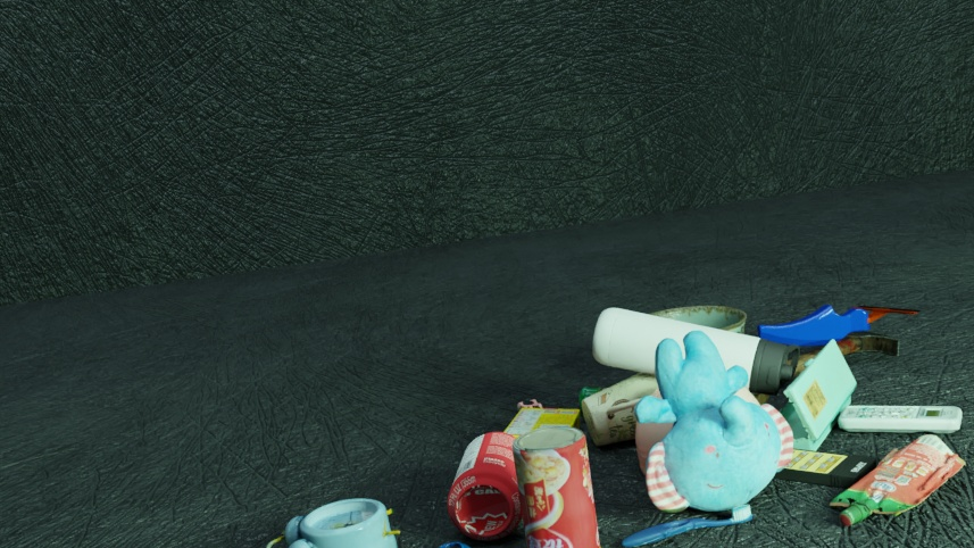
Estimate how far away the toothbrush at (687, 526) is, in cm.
98.7
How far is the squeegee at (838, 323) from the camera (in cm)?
144.4
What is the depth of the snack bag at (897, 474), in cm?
100.5
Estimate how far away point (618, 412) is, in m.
1.193
